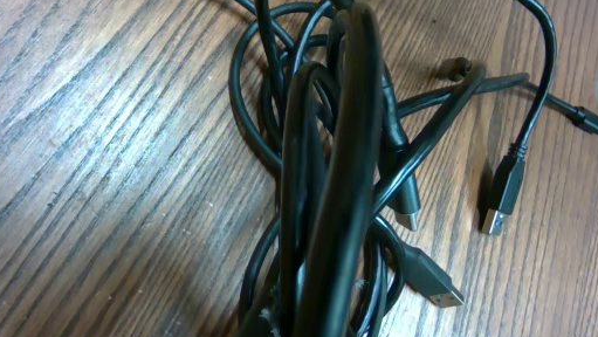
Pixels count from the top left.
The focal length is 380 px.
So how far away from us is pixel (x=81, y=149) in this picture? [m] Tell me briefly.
The camera is separated from pixel (x=81, y=149) by 0.128 meters.
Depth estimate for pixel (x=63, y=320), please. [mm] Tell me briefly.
Relative to the camera, pixel (x=63, y=320) sits at a depth of 119 millimeters.
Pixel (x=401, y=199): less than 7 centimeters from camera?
No
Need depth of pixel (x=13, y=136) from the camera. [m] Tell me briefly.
Seen from the camera, pixel (x=13, y=136) lies at a depth of 0.121 meters.
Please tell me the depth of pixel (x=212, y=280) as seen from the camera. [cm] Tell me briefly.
Pixel (x=212, y=280) is at a depth of 13.9 centimeters.
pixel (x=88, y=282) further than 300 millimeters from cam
No
